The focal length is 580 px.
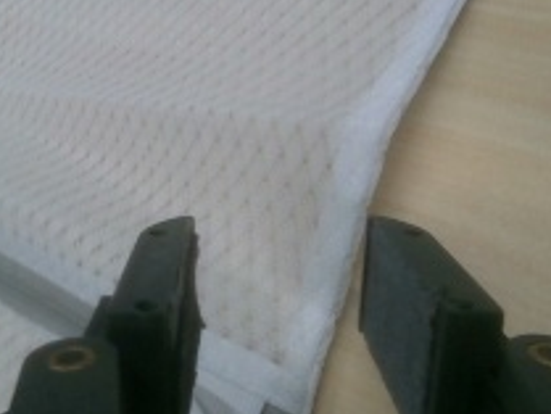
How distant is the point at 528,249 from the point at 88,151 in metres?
0.14

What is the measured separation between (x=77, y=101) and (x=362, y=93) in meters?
0.10

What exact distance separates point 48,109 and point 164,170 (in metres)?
0.06

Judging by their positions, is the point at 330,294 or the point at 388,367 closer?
the point at 388,367

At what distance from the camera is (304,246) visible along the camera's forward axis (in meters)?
0.14

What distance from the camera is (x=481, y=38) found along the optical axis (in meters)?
0.15

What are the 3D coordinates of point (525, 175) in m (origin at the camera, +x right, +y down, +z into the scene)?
(0.059, -0.007, 0.140)

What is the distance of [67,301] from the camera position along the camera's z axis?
173mm

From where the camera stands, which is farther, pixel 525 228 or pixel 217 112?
pixel 217 112

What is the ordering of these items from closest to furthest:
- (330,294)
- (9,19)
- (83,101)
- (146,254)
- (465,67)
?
1. (146,254)
2. (330,294)
3. (465,67)
4. (83,101)
5. (9,19)

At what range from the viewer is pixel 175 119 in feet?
0.59

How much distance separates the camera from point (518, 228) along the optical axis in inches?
5.40

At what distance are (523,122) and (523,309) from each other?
0.05m

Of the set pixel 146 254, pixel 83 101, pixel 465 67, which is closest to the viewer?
pixel 146 254

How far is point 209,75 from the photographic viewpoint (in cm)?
18.3

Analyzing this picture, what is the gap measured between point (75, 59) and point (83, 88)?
0.61 inches

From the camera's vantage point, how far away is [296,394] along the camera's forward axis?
0.14 m

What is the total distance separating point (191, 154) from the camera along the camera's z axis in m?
0.17

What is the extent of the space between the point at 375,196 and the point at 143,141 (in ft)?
0.26

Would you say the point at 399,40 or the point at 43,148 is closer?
the point at 399,40

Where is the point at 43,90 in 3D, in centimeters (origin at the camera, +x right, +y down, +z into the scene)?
(-8.8, -4.4, 21.2)

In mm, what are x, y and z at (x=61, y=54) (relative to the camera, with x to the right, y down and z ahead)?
(-82, -59, 215)

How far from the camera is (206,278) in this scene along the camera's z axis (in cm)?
15.8
